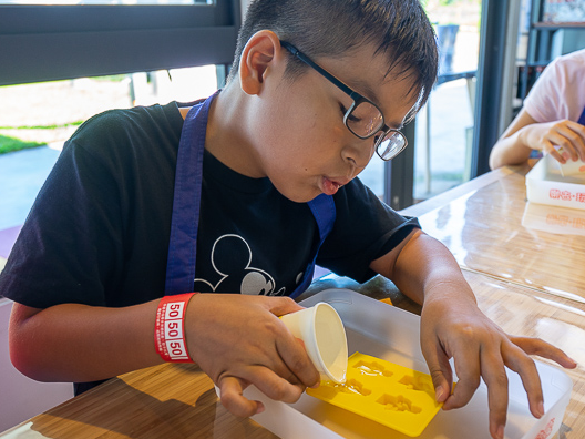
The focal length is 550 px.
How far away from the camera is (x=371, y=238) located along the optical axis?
857 millimetres

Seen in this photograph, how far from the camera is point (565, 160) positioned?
4.12 ft

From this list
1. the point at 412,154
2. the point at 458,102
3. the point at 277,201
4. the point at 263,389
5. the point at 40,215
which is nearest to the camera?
the point at 263,389

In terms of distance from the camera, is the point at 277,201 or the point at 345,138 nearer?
the point at 345,138

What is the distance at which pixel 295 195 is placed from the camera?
713 millimetres

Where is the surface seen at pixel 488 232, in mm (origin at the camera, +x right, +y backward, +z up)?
(387, -1054, -25)

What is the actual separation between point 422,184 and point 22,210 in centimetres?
221

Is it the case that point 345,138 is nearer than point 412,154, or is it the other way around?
point 345,138

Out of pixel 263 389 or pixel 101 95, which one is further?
pixel 101 95

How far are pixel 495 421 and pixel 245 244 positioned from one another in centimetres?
41

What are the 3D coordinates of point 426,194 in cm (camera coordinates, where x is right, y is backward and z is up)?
(83, -333, 15)

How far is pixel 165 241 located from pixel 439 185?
2994mm

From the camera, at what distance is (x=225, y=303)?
1.78 feet

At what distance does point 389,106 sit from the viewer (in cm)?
64

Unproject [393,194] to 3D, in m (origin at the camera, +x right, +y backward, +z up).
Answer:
(0.50, -2.64, 0.12)

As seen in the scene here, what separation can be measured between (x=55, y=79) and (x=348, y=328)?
0.92 metres

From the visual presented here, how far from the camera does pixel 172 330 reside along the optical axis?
1.81 ft

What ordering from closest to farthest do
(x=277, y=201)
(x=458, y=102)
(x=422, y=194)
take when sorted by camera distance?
(x=277, y=201), (x=422, y=194), (x=458, y=102)

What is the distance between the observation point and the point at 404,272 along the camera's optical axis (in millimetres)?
804

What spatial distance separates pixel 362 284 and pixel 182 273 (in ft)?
1.01

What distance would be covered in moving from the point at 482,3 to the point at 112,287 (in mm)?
3089

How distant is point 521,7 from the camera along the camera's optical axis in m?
3.19

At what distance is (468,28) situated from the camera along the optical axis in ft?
10.5
